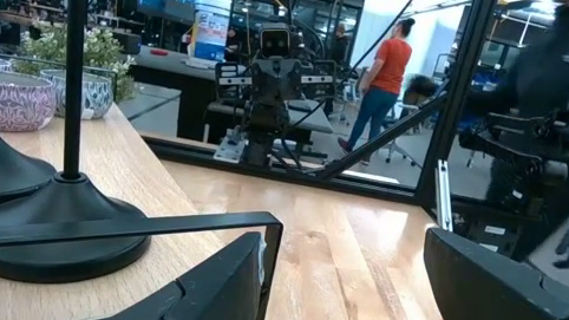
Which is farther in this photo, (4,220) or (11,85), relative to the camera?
(11,85)

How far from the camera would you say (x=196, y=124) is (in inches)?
43.38

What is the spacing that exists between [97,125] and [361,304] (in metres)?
0.325

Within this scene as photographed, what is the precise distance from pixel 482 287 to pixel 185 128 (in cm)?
108.5

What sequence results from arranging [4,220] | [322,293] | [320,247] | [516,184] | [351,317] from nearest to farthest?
1. [4,220]
2. [351,317]
3. [322,293]
4. [320,247]
5. [516,184]

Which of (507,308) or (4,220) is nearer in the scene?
(507,308)

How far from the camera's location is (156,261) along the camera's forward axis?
0.549 ft

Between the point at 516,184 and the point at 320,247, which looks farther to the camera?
the point at 516,184

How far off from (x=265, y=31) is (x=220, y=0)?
28.06 inches

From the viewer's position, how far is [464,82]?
72.2 cm

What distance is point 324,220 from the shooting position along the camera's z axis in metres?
0.622

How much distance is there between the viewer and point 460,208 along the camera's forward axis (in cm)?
79.4

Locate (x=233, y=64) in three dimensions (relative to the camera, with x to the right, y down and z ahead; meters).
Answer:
(-0.076, -0.143, 0.588)

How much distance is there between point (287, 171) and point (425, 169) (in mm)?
288

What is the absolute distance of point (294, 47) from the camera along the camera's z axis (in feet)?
1.972

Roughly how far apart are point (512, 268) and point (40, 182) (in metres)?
0.221

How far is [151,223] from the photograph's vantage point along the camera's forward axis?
0.443 ft

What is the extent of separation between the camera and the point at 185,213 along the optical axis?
0.221 m

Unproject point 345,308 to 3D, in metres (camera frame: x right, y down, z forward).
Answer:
(0.066, 0.160, 0.402)

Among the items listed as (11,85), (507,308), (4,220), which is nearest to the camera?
(507,308)

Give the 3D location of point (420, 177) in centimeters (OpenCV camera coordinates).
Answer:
(28.8, 3.8, 79.1)

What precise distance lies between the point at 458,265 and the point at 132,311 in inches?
2.66

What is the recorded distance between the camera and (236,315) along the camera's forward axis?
79 millimetres
